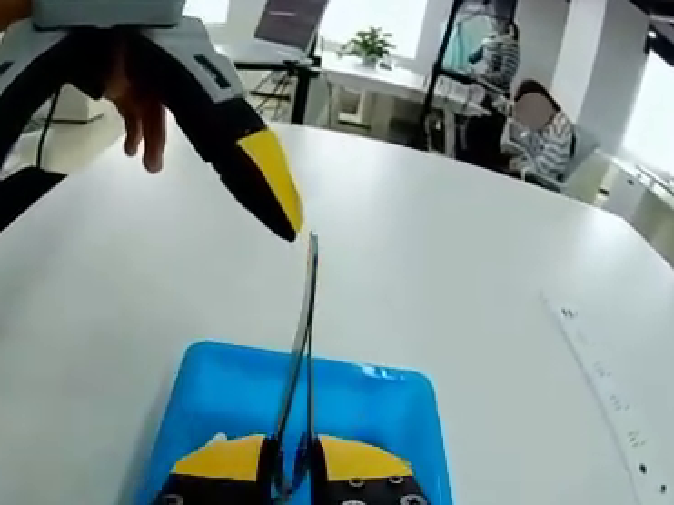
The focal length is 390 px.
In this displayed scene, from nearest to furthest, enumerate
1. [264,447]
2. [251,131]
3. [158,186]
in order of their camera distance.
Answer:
1. [264,447]
2. [251,131]
3. [158,186]

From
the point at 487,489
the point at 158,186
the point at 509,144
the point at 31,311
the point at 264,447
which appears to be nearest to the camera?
the point at 264,447

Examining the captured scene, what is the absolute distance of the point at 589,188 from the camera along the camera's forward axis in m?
3.190

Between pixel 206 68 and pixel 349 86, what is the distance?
2119mm

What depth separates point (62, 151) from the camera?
2123mm

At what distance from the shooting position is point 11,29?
0.111 metres

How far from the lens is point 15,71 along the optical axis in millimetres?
106

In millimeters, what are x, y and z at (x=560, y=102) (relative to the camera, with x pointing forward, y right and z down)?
(3416, 2447, -1610)

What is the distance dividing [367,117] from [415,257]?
2.799 metres

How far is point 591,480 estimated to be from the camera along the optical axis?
0.644ft

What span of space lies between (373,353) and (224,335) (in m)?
0.106

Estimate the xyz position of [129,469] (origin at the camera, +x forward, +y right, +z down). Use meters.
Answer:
(0.151, -0.102, 0.110)

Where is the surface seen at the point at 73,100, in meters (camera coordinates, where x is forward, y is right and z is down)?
(2.586, -2.251, -1.368)

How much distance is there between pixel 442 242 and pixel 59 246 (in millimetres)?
403

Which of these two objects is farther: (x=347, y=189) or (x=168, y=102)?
(x=347, y=189)

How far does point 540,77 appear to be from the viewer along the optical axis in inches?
138.14

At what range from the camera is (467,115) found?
2096 millimetres

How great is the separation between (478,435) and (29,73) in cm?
32.0

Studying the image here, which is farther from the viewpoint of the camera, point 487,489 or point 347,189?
point 347,189

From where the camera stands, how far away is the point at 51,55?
0.119 meters

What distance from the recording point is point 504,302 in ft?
1.190

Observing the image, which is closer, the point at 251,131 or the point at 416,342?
the point at 251,131

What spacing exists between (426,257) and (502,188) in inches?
15.97
